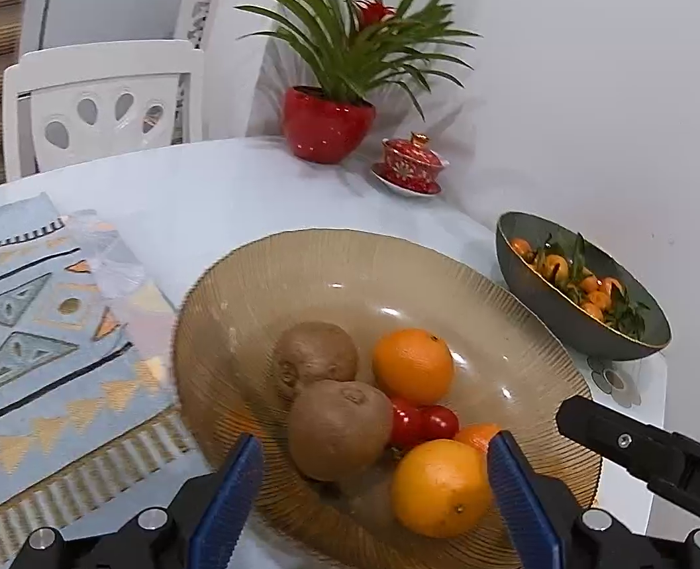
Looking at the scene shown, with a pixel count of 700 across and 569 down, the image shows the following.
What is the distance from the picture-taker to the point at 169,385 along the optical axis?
0.756 feet

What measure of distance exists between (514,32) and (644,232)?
1.206 ft

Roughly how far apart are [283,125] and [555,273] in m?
0.477

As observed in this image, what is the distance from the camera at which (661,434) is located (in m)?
0.103

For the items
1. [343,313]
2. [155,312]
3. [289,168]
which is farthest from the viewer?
[289,168]

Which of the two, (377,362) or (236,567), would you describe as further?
(377,362)

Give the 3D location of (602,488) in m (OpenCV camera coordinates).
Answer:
(0.213, 0.166, 0.263)

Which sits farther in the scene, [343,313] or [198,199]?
[198,199]

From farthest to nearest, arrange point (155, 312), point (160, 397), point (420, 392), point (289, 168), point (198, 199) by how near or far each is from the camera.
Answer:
point (289, 168) → point (198, 199) → point (155, 312) → point (420, 392) → point (160, 397)

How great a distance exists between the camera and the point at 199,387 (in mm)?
201

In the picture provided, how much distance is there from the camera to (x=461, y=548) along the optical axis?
0.184 meters

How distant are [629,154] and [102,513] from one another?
2.246 feet

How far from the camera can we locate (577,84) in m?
0.487

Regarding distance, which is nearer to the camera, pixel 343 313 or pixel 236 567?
pixel 236 567

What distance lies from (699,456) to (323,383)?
182 mm

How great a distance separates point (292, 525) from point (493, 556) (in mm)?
104

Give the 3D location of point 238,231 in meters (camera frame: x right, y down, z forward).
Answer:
(-0.118, -0.058, 0.422)

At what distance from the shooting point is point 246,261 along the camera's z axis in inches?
10.61

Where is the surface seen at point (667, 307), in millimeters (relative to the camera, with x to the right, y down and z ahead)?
(477, 19, 481)

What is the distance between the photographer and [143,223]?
390 mm

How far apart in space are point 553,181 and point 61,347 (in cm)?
63.8

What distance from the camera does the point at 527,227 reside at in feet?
1.712

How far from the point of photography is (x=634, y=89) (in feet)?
1.419
